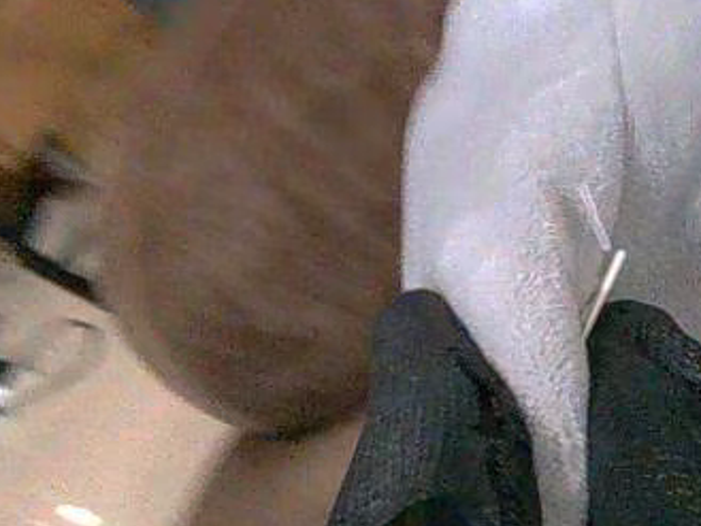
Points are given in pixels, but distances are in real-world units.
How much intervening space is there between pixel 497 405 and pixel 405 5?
43.7 cm

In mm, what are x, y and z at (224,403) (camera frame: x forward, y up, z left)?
(613, -98, 85)

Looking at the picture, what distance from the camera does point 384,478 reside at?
0.211 ft

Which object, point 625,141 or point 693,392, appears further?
point 625,141

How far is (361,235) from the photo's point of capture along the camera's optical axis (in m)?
0.55

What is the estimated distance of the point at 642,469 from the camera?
0.202 feet

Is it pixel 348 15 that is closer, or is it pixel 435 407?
pixel 435 407

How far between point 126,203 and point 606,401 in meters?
0.52

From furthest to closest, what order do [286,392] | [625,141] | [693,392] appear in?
[286,392], [625,141], [693,392]

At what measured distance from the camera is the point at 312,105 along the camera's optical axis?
0.52m

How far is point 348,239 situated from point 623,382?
1.598 ft

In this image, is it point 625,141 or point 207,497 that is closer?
point 625,141

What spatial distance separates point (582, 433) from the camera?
0.220 feet

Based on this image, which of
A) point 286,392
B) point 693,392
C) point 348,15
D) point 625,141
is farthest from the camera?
point 286,392

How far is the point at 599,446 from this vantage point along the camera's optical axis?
64 millimetres

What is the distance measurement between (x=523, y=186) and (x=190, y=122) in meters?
0.48

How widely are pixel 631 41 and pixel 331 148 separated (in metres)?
0.42

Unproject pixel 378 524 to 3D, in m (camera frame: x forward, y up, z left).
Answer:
(0.062, -0.019, -0.002)

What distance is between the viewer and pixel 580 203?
0.271 ft

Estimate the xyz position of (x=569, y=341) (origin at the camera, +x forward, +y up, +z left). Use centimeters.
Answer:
(7.0, -0.7, -1.8)

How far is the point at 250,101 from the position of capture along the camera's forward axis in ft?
1.74

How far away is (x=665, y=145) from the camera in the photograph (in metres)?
0.10
